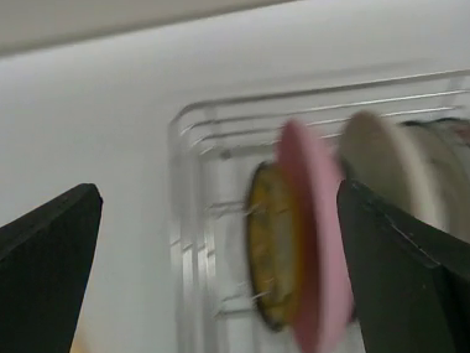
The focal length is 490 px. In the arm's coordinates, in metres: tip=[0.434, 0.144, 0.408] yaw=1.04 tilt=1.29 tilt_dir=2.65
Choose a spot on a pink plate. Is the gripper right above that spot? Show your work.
Pink plate: at (304, 157)
Spot straight below the gripper: (276, 287)
Gap right in the picture ≈ 0.030 m
Gap up in the picture ≈ 0.084 m
Picture right, in the arm's axes = (cos(yaw), sin(yaw)) = (cos(1.04), sin(1.04)) = (0.506, 0.862)
Picture up, in the arm's axes = (-sin(yaw), cos(yaw)) = (-0.862, 0.506)
Move = gap right × picture right + gap up × picture up = 0.030 × (0.506, 0.862) + 0.084 × (-0.862, 0.506) = (-0.057, 0.068) m
Goal = tip + move = (0.434, 0.144) + (-0.057, 0.068) = (0.377, 0.212) m
Length of the move = √((-0.057)² + 0.068²) = 0.089 m
Lined up (within 0.02 m)? 0.089 ≥ 0.02, so no
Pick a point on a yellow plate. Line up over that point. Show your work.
Yellow plate: at (272, 209)
Spot straight below the gripper: (276, 287)
Gap right in the picture ≈ 0.000 m
Gap up in the picture ≈ 0.063 m
Picture right, in the arm's axes = (cos(yaw), sin(yaw)) = (cos(1.04), sin(1.04)) = (0.506, 0.862)
Picture up, in the arm's axes = (-sin(yaw), cos(yaw)) = (-0.862, 0.506)
Move = gap right × picture right + gap up × picture up = 0.000 × (0.506, 0.862) + 0.063 × (-0.862, 0.506) = (-0.054, 0.032) m
Goal = tip + move = (0.434, 0.144) + (-0.054, 0.032) = (0.380, 0.176) m
Length of the move = √((-0.054)² + 0.032²) = 0.063 m
Lined up before moving (within 0.02 m)? 0.063 ≥ 0.02, so no
